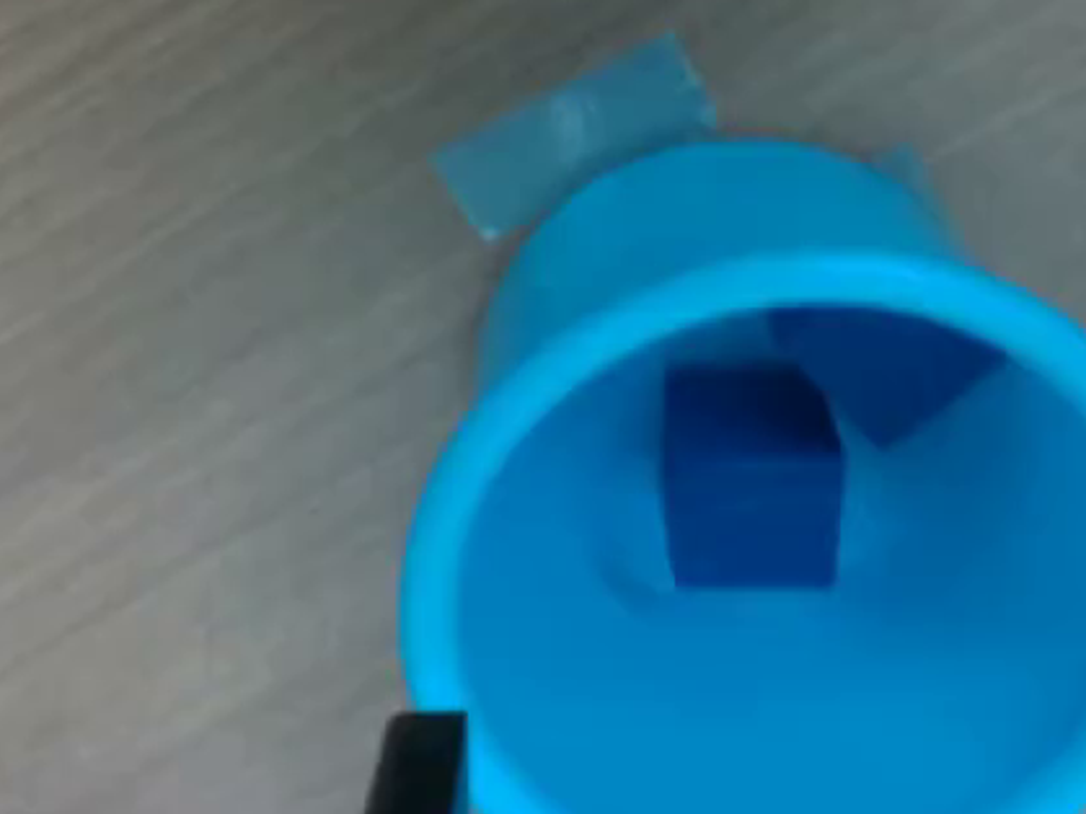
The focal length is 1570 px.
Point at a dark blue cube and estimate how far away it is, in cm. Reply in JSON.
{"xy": [751, 438], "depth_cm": 24.1}
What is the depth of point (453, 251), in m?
0.258
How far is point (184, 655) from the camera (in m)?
0.283
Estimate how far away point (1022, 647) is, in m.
0.226
